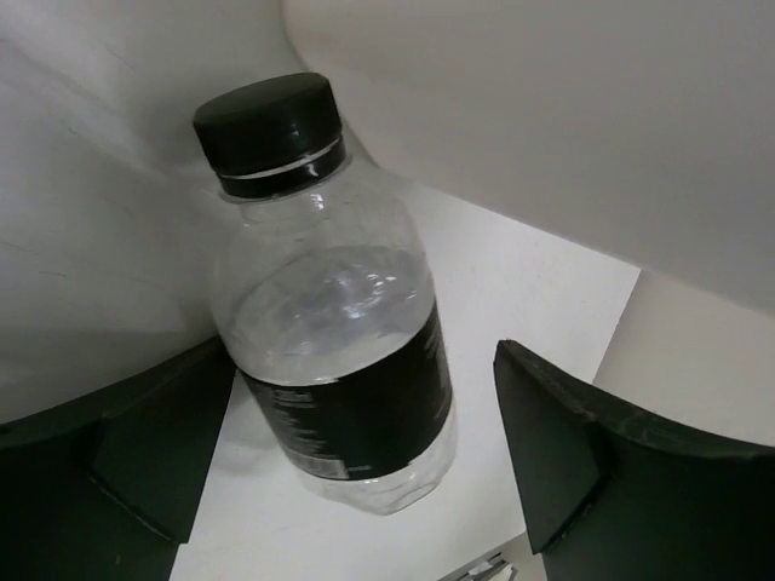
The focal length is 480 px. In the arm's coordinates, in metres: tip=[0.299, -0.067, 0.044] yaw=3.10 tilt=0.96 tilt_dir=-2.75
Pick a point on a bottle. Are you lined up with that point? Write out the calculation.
Bottle: pixel (323, 295)
Where the gripper would land, going straight down: (361, 348)
Error right in the picture: about -0.023 m
Error up in the picture: about 0.033 m
Picture right, in the arm's axes = (cos(yaw), sin(yaw)) = (cos(3.10), sin(3.10)) = (-0.999, 0.042)
Picture up, in the arm's axes = (-sin(yaw), cos(yaw)) = (-0.042, -0.999)
Move = error right * picture right + error up * picture up = -0.023 * (-0.999, 0.042) + 0.033 * (-0.042, -0.999) = (0.022, -0.034) m
Goal = tip + move = (0.299, -0.067) + (0.022, -0.034) = (0.321, -0.101) m
Length of the move = sqrt(0.022^2 + (-0.034)^2) = 0.040 m
Lined up (within 0.02 m)? 0.040 >= 0.02, so no
